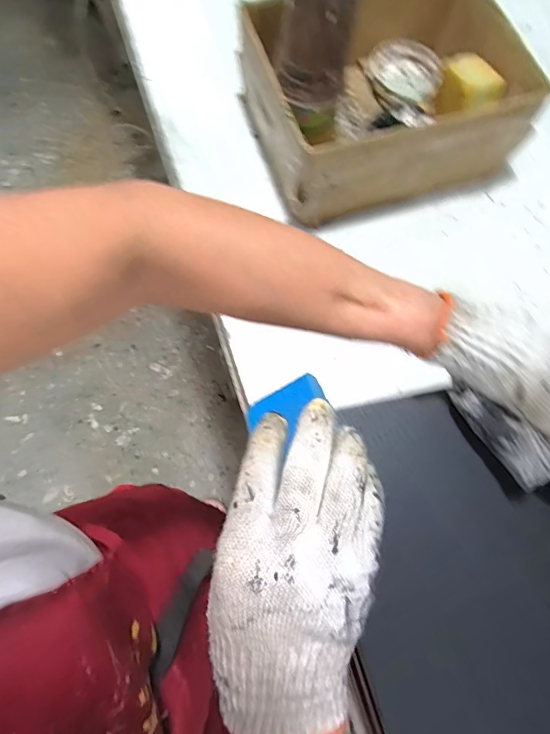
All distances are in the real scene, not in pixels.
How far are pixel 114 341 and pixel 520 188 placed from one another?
119.2cm

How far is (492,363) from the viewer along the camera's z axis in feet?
0.796

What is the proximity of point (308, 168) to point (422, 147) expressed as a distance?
0.444ft

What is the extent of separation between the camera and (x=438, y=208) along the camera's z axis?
577 millimetres

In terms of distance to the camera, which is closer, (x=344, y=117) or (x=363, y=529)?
(x=363, y=529)

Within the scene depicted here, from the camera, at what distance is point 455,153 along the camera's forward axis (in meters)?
0.515

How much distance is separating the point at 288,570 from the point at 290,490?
34 mm

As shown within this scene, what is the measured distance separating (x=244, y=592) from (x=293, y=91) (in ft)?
1.694

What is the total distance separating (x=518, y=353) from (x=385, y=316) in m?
0.074

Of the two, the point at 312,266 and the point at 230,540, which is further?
the point at 312,266

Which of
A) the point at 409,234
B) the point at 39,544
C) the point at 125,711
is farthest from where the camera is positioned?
the point at 409,234

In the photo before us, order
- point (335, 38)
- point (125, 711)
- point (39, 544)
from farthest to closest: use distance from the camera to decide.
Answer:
point (335, 38) > point (125, 711) > point (39, 544)

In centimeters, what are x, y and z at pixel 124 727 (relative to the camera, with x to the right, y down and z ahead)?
(-9.0, 21.5, 26.5)

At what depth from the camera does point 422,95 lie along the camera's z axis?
620mm

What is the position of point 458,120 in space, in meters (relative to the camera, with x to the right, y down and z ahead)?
(0.205, -0.275, 0.479)

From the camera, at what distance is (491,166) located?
57.0 centimetres

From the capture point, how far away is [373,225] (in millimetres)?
573

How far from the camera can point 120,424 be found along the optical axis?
1.330 meters

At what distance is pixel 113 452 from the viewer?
1.305 meters

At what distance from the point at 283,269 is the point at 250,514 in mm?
130

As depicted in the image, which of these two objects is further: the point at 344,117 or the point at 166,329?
the point at 166,329

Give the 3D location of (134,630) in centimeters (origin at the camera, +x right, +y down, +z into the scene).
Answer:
(-9.7, 18.3, 30.7)

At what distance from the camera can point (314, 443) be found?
0.706 feet
